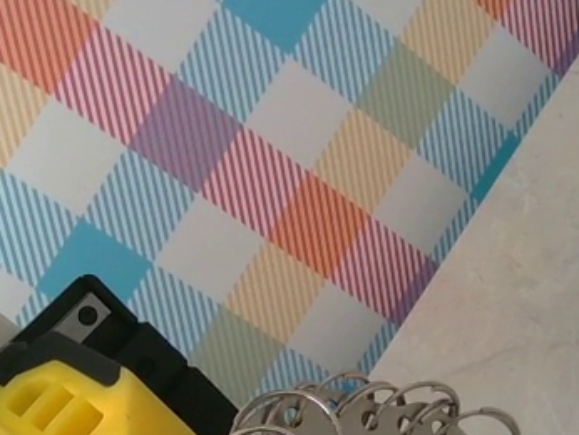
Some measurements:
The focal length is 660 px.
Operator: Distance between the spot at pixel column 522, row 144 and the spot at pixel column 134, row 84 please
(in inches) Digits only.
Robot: 16.1
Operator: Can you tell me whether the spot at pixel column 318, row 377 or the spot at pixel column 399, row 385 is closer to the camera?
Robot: spot at pixel column 399, row 385
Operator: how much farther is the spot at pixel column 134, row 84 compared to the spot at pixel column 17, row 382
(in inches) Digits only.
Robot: 20.8
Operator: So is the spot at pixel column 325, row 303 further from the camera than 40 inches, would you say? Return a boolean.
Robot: False
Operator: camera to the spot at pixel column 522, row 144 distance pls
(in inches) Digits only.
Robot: 27.8
